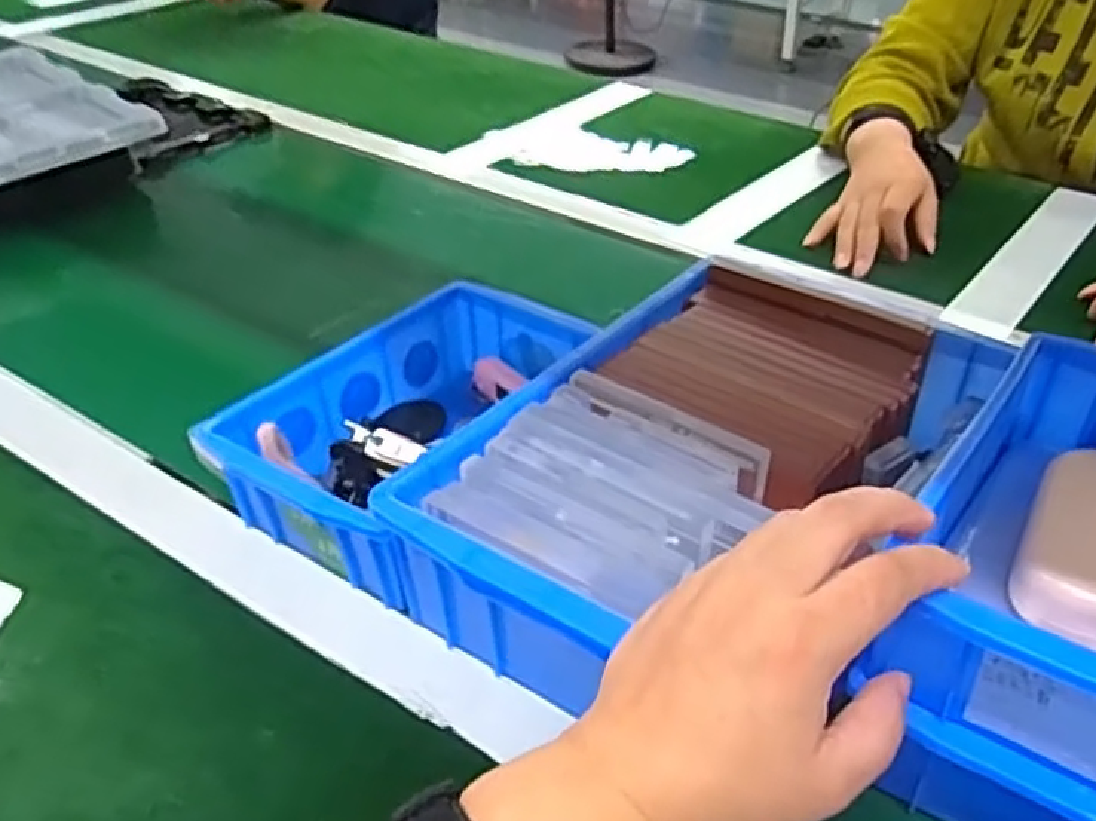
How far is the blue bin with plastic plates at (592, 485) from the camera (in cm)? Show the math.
Endpoints: (459, 649), (953, 328)
Actual size: about 29.3 cm
Size in pixels = sqrt((953 - 459)^2 + (649 - 328)^2) = 589 px
Focal length: about 920 px
Depth = focal length * actual size / size in pixels = 920 * 29.3 / 589 = 45.8 cm
